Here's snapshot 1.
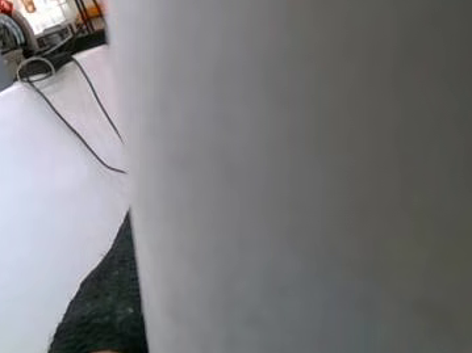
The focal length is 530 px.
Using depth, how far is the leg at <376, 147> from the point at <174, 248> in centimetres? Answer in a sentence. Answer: The distance is about 2.6 cm.
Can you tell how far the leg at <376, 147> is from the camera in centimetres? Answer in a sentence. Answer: It's 5.0 cm away.
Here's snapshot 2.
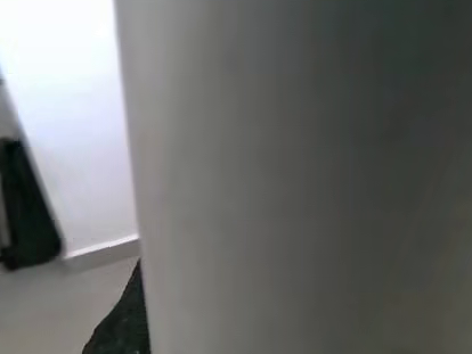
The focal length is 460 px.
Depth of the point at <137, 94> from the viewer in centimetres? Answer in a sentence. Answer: It's roughly 6.2 cm from the lens.
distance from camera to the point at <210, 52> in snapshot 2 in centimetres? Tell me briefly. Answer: 5.3 cm.
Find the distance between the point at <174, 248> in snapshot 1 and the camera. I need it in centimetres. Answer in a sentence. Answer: The point at <174, 248> in snapshot 1 sits about 6.2 cm away.
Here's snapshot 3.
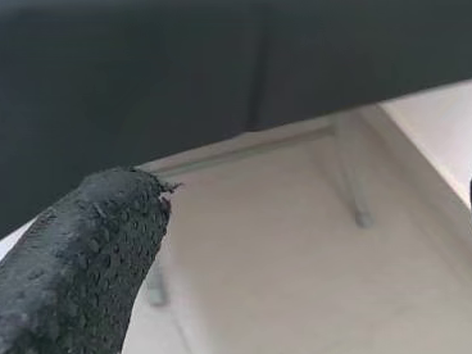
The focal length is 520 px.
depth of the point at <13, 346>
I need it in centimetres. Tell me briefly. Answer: Depth: 5.9 cm.
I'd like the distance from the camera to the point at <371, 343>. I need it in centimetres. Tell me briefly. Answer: 91.0 cm.
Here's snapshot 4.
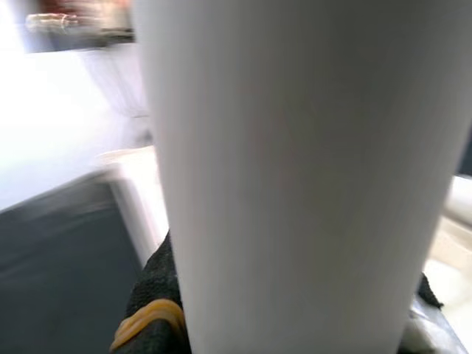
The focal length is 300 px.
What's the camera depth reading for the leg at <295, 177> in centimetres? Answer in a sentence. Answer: It's 4.5 cm away.
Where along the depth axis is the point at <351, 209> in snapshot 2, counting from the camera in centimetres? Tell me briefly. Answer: Roughly 5.2 cm.
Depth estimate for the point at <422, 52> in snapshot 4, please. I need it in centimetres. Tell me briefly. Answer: Roughly 4.2 cm from the viewpoint.
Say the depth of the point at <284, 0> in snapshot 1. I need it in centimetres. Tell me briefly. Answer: Somewhere near 4.7 cm.
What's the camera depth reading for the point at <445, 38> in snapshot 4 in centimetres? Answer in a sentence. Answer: I'd say 4.1 cm.
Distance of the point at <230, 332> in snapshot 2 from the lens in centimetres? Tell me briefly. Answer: Looks like 5.9 cm.
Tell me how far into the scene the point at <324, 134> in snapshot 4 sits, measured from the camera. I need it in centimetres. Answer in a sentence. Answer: The camera is 4.3 cm from the point at <324, 134> in snapshot 4.
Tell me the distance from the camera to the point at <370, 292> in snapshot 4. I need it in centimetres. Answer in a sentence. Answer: The point at <370, 292> in snapshot 4 sits about 5.4 cm away.
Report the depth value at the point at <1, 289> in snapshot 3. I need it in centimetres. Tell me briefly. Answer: Around 6.4 cm.
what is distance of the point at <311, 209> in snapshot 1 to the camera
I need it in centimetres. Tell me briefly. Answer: Approximately 5.3 cm.
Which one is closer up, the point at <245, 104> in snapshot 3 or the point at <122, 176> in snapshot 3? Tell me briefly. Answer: Going with the point at <122, 176> in snapshot 3.
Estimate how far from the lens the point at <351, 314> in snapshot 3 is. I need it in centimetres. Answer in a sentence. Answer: The camera is 93.6 cm from the point at <351, 314> in snapshot 3.
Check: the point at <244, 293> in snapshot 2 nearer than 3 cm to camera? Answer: no
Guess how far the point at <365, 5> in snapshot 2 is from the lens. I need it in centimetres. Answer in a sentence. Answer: That's 4.8 cm.
